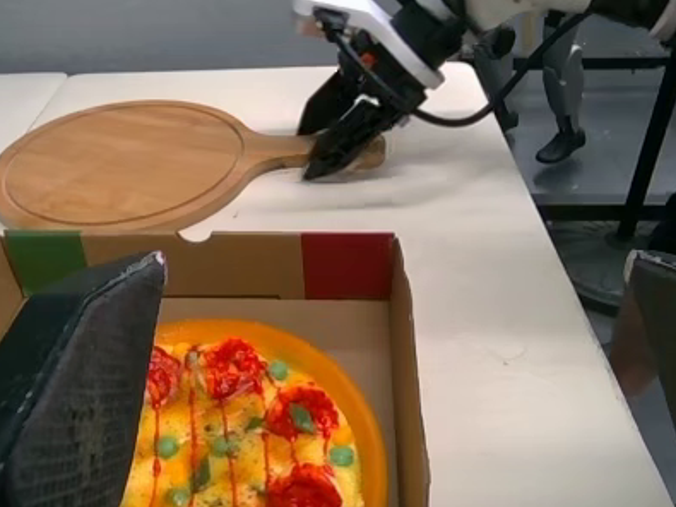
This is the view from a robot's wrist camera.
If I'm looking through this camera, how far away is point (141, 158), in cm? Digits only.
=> 52.6
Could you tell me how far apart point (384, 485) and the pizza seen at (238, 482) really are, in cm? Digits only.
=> 5.9
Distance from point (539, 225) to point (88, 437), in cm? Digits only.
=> 40.3
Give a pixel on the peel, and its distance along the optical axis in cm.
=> (130, 156), 52.9 cm
